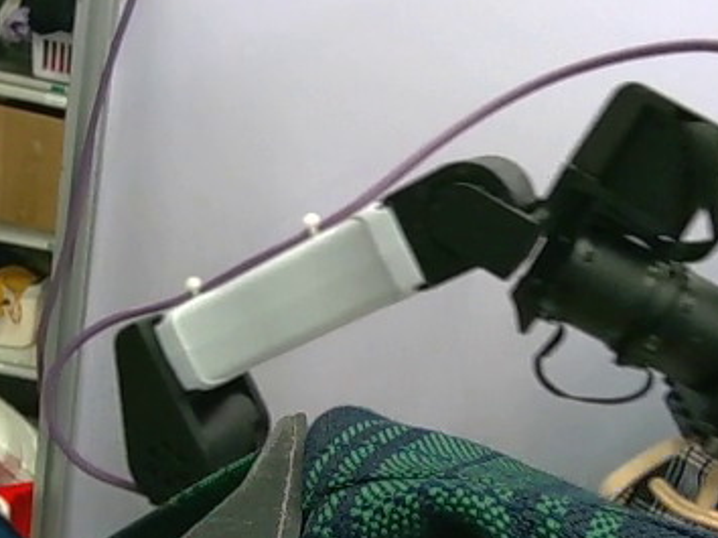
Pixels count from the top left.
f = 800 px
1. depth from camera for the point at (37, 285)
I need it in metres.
2.233m
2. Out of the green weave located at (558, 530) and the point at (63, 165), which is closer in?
the green weave located at (558, 530)
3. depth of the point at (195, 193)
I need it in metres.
0.757m
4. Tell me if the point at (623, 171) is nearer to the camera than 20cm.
no
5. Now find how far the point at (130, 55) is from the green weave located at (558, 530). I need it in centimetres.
71.1cm
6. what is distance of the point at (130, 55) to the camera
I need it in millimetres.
728mm
